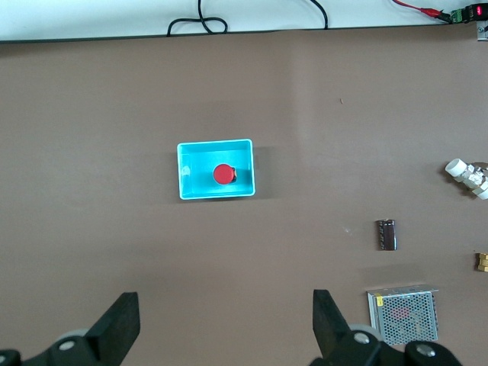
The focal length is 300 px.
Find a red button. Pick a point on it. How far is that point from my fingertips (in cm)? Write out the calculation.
Where the fingertips would meet: at (227, 298), depth ≈ 16.4 cm
Red button: at (224, 173), depth ≈ 55.2 cm
Ahead = object depth − fingertip depth = 55.2 − 16.4 = 38.8 cm
Right of the fingertips ≈ -3.0 cm
Down from the fingertips ≈ -8.6 cm
Total distance = √(ahead² + right² + down²) = √(38.8² + (-3.0)² + (-8.6)²) = 39.9 cm
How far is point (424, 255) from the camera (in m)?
0.615
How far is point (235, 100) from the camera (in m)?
0.635
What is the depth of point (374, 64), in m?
0.628
